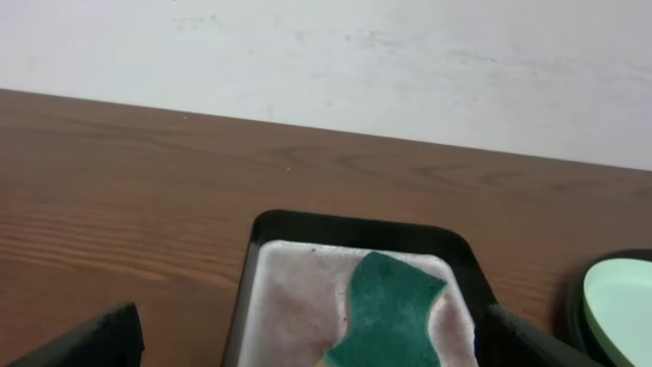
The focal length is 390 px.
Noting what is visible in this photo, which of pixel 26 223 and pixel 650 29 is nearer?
pixel 26 223

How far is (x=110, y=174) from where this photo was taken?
416 millimetres

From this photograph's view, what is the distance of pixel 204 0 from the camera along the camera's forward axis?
1.607ft

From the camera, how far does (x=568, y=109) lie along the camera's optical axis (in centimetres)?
58.6

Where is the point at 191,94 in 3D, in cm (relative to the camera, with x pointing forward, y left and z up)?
(55.4, 19.5, 12.9)

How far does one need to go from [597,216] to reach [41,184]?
2.102 feet

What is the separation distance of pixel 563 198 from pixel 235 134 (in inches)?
17.69

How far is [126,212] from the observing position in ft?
1.199

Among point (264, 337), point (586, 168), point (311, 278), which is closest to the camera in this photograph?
point (264, 337)

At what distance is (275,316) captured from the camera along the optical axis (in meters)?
0.284

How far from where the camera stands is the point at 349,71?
0.543 meters

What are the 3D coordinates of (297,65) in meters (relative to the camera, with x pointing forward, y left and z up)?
(0.535, 0.040, 0.162)

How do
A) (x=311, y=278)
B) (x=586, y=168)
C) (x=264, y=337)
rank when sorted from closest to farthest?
(x=264, y=337)
(x=311, y=278)
(x=586, y=168)

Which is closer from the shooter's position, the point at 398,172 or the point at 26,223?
the point at 26,223

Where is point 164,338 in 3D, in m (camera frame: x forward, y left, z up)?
(0.260, 0.111, -0.106)

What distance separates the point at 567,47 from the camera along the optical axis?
1.767 feet

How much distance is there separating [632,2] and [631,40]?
4.9cm

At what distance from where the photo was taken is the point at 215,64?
0.531 meters

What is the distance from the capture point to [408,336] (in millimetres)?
262

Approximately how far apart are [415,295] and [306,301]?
0.271 feet

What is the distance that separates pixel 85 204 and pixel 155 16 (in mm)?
273

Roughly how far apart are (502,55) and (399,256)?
0.352 meters

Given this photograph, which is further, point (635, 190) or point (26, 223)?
point (635, 190)
